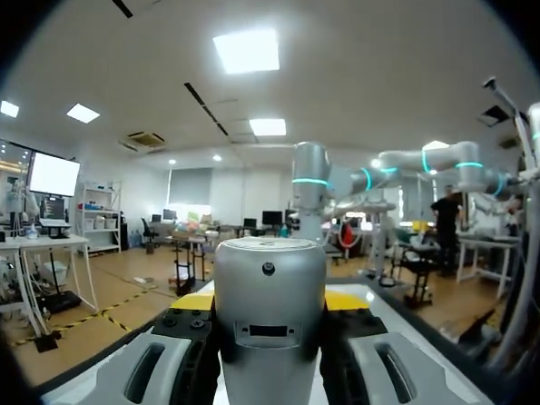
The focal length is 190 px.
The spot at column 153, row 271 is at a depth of 2.77 m.
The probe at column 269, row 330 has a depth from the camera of 0.07 m.
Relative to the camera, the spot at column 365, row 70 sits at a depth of 1.62 m.
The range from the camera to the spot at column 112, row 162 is 3.60 m.
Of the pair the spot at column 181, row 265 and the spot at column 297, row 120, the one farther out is the spot at column 297, row 120.
